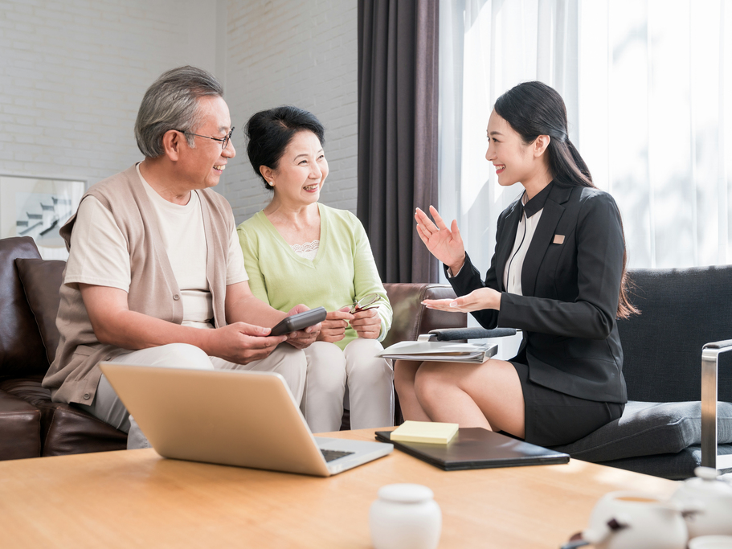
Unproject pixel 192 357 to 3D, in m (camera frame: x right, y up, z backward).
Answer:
(-0.40, -0.19, -1.58)

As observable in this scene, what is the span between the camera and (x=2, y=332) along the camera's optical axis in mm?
2375

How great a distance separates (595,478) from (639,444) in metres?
0.70

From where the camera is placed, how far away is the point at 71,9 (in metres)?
5.25

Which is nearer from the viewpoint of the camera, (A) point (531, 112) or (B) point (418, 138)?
(A) point (531, 112)

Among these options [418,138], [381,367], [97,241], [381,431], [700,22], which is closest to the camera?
[381,431]

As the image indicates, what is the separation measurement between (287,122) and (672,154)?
4.83ft

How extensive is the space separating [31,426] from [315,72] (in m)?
3.67

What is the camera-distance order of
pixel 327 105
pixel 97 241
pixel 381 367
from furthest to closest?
pixel 327 105, pixel 381 367, pixel 97 241

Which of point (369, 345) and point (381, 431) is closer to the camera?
point (381, 431)

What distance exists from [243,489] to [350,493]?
15cm

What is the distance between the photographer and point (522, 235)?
1.91 m

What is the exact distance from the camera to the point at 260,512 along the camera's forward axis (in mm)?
825

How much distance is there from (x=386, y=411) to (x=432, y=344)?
43 centimetres

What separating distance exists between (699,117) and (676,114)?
95 mm

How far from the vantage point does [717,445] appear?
161 centimetres

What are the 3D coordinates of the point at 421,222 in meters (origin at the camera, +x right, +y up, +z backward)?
(0.17, 0.16, -2.06)

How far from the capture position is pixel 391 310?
2345 millimetres

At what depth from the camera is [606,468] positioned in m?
1.04

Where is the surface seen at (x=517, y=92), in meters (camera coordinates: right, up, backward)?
(0.42, 0.50, -1.85)

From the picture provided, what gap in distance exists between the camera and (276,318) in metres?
1.92

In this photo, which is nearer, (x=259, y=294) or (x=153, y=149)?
(x=153, y=149)

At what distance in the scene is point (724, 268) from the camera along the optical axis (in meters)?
1.91
